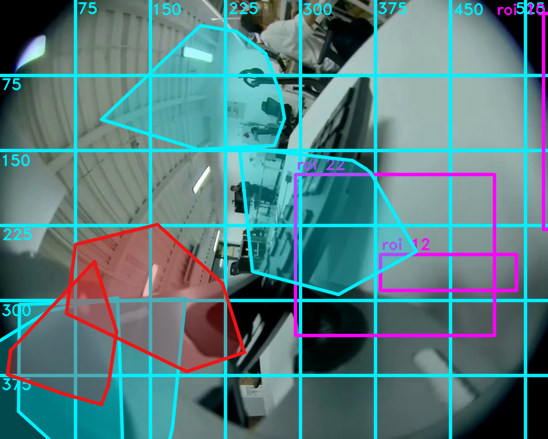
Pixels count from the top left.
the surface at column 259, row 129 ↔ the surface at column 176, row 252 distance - 3.67 m.
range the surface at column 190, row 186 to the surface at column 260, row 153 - 2.35 m.
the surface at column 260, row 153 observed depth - 3.39 m.
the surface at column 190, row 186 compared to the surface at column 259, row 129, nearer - The surface at column 259, row 129.
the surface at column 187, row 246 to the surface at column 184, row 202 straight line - 1.45 m.
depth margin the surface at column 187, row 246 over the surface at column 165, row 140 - 1.74 m.
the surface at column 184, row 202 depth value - 3.30 m.
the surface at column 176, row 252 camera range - 2.91 m.
